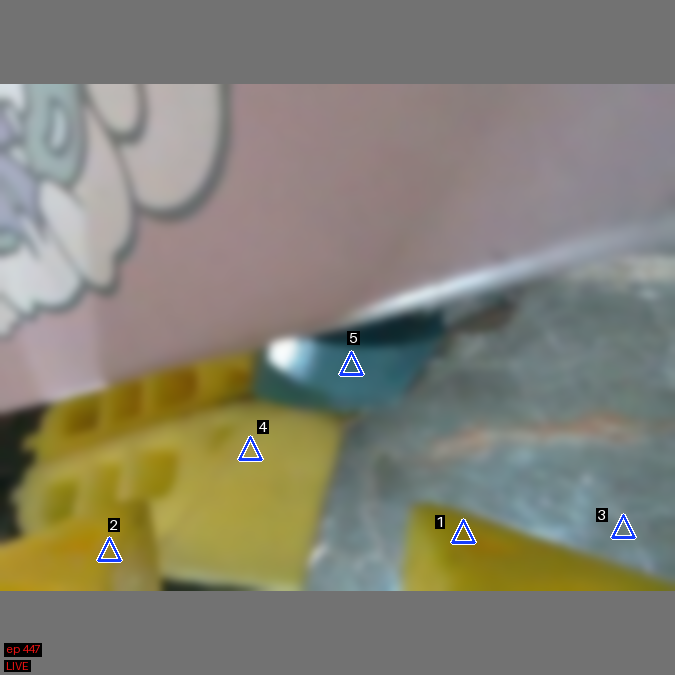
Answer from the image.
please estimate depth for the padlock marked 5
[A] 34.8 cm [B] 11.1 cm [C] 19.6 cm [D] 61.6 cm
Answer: B
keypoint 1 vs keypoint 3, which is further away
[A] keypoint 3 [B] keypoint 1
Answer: A
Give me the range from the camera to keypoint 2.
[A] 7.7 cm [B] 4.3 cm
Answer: A
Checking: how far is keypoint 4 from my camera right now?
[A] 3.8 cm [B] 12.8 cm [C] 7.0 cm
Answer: B
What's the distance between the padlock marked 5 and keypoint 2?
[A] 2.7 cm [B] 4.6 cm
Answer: B
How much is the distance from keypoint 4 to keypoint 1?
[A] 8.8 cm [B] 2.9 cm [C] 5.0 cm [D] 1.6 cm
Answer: C
